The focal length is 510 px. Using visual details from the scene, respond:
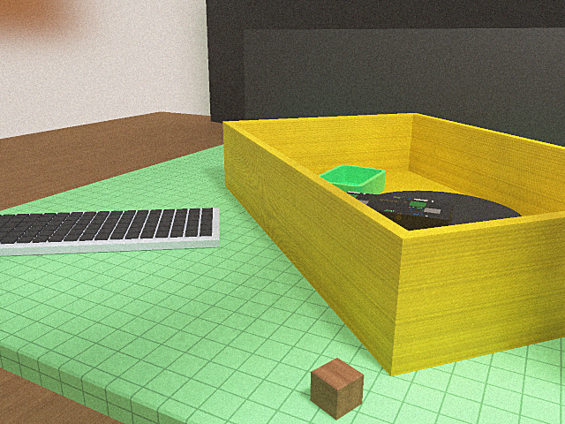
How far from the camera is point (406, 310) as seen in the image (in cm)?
39.3

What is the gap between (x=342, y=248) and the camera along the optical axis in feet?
1.550

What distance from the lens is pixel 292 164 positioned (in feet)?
1.943

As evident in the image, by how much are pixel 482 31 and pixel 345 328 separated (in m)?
0.869

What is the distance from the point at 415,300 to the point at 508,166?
19.16 inches

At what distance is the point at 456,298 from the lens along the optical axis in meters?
0.407

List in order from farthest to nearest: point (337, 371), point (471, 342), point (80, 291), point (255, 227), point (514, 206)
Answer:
point (514, 206) → point (255, 227) → point (80, 291) → point (471, 342) → point (337, 371)

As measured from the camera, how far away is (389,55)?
1.191m

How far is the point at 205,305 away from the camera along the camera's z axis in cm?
51.9

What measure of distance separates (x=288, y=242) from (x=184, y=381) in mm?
256

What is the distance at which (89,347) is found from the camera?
0.446 m

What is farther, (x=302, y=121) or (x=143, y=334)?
(x=302, y=121)

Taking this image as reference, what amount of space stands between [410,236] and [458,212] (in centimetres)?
44.6

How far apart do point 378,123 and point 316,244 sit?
0.530 m

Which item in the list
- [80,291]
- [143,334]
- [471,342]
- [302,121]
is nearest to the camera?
[471,342]

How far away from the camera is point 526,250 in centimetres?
41.6

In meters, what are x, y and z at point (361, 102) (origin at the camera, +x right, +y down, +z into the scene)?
(0.196, -0.273, 1.255)

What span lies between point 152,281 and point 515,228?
14.85 inches

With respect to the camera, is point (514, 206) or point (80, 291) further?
point (514, 206)

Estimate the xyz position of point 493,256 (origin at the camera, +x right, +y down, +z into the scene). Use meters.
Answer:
(0.169, 0.036, 0.406)

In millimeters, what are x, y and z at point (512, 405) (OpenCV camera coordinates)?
(172, 144, 378)

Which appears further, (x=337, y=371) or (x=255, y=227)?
(x=255, y=227)

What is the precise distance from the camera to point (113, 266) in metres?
0.607
